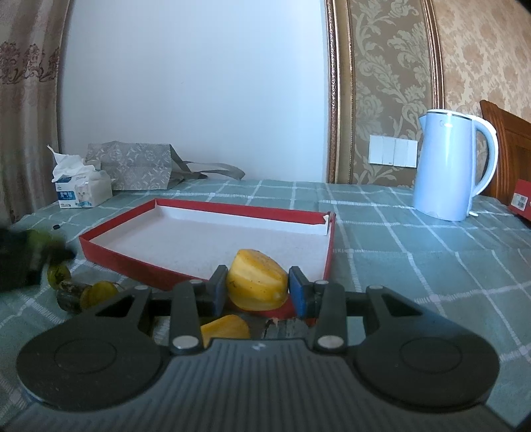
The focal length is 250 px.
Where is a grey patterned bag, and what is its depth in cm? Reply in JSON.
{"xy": [133, 164], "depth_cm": 58.3}
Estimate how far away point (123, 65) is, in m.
0.777
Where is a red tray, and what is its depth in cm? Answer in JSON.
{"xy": [206, 266], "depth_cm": 28.7}
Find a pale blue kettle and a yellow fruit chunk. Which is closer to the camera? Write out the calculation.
Pale blue kettle: pixel (448, 166), depth ~ 39.7 cm
Yellow fruit chunk: pixel (257, 284), depth ~ 12.7 cm
Depths: 12.7 < 39.7
Answer: yellow fruit chunk
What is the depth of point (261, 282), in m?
0.128
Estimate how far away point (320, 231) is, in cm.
35.5
